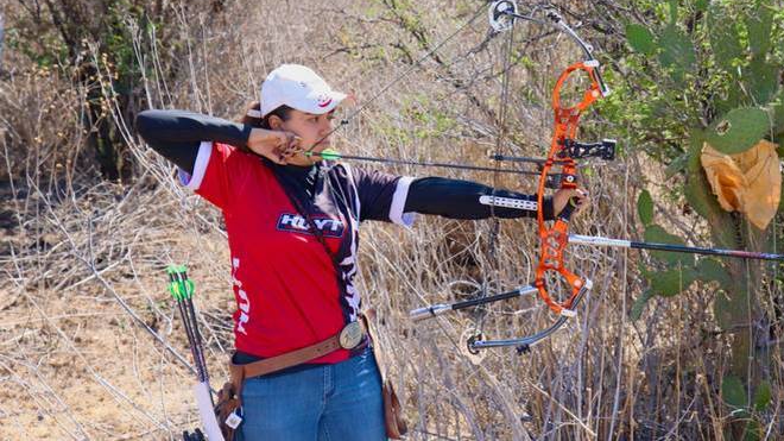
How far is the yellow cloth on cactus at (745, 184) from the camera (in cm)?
808.6
